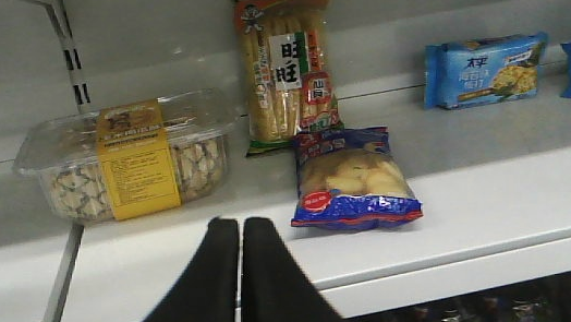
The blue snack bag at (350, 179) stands 4 cm high.
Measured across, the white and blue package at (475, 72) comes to 8 cm.
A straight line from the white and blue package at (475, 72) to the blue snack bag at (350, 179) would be 29 cm long.
